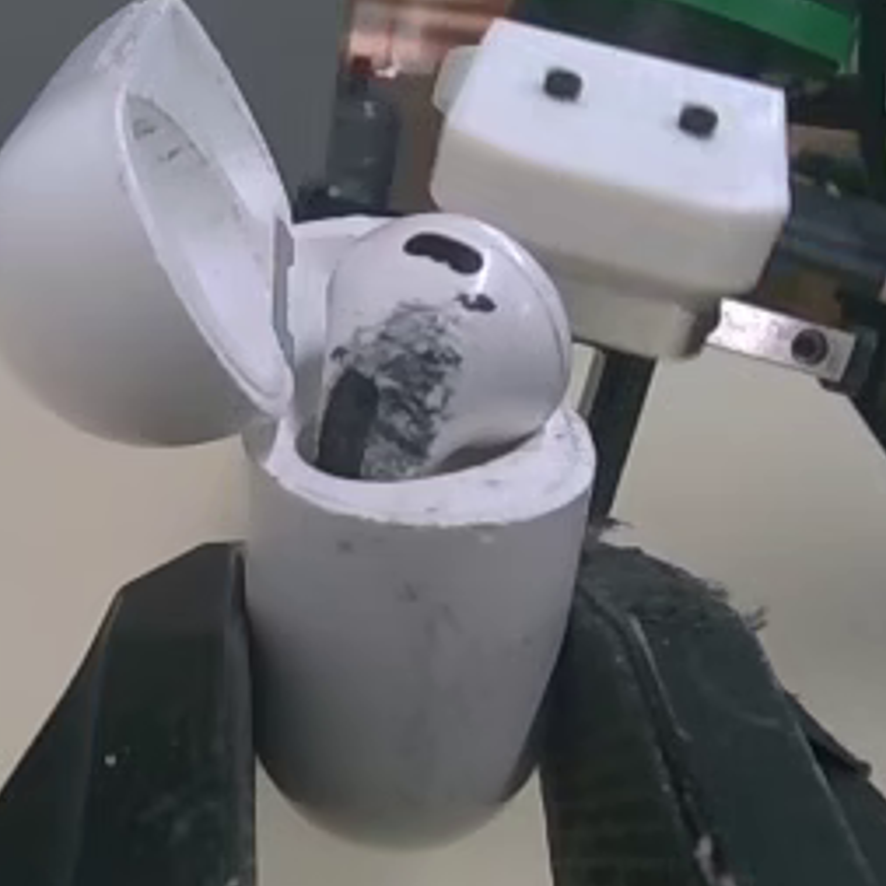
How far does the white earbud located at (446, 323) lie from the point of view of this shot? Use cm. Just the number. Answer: 7.7
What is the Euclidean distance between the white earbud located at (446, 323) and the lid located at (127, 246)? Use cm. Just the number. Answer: 1.9
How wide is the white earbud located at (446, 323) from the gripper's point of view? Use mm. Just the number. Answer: 14
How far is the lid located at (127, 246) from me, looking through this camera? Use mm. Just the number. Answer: 68
